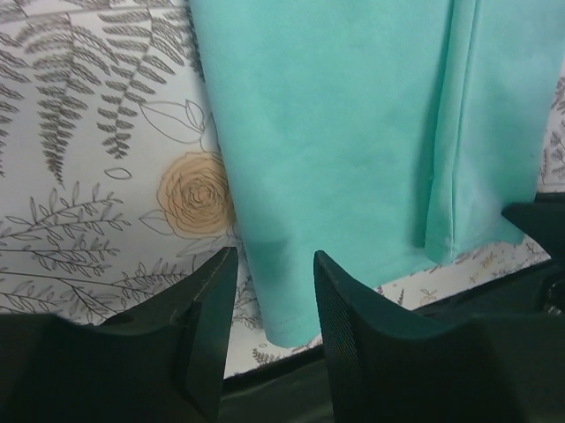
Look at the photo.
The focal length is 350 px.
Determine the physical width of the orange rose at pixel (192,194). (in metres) Around 0.030 m
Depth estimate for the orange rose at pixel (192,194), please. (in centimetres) Around 15.0 cm
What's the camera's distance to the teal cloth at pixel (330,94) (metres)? Around 0.157 m
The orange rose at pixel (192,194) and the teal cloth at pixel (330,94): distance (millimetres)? Around 76 mm
